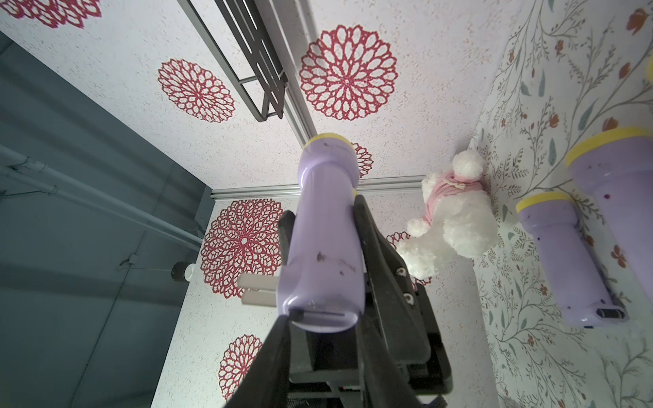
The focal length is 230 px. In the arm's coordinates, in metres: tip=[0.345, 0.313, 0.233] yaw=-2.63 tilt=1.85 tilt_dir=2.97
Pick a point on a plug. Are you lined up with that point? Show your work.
Plug: pixel (322, 313)
Spot straight below the gripper: (328, 330)
Error right in the picture: about -0.009 m
Error up in the picture: about -0.009 m (measured in the arm's xy plane; from this camera angle, the point appears above the landing spot)
Picture right, in the arm's axes = (cos(yaw), sin(yaw)) = (cos(-2.63), sin(-2.63)) = (-0.872, -0.490)
Picture up, in the arm's axes = (-sin(yaw), cos(yaw)) = (0.490, -0.872)
Move = error right * picture right + error up * picture up = -0.009 * (-0.872, -0.490) + (-0.009) * (0.490, -0.872) = (0.003, 0.012) m
Goal = tip + move = (0.345, 0.313) + (0.003, 0.012) = (0.348, 0.325) m
Distance to move = sqrt(0.003^2 + 0.012^2) = 0.012 m
Lined up (within 0.02 m)? 0.012 < 0.02, so yes
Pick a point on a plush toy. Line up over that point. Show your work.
Plush toy: pixel (456, 226)
Spot straight below the gripper: (328, 330)
Error right in the picture: about 0.310 m
Error up in the picture: about -0.063 m (measured in the arm's xy plane; from this camera angle, the point appears above the landing spot)
Picture right, in the arm's axes = (cos(yaw), sin(yaw)) = (cos(-2.63), sin(-2.63)) = (-0.872, -0.490)
Picture up, in the arm's axes = (-sin(yaw), cos(yaw)) = (0.490, -0.872)
Move = error right * picture right + error up * picture up = 0.310 * (-0.872, -0.490) + (-0.063) * (0.490, -0.872) = (-0.301, -0.097) m
Goal = tip + move = (0.345, 0.313) + (-0.301, -0.097) = (0.044, 0.216) m
Distance to move = sqrt((-0.301)^2 + (-0.097)^2) = 0.316 m
Lined up already (within 0.02 m)? 0.316 >= 0.02, so no
